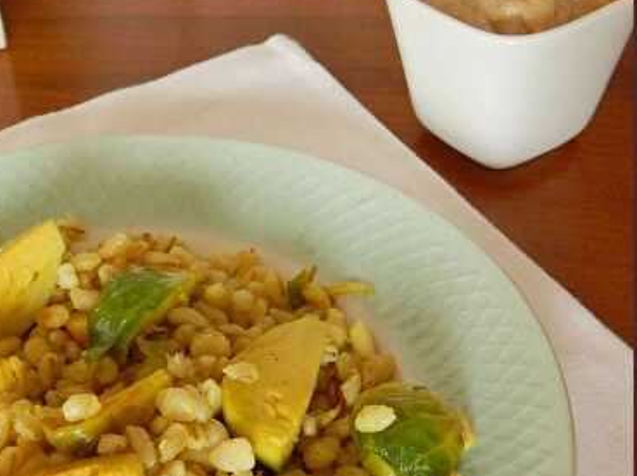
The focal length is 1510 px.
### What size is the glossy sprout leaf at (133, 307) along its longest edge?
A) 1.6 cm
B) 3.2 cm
B)

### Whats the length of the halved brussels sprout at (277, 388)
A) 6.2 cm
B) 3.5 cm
B)

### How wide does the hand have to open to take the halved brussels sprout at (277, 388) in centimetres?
2.1 cm.

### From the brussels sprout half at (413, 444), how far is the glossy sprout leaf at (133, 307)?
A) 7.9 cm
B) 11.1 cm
A)

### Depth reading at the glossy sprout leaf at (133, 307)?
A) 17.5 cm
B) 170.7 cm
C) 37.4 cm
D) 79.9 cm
C)

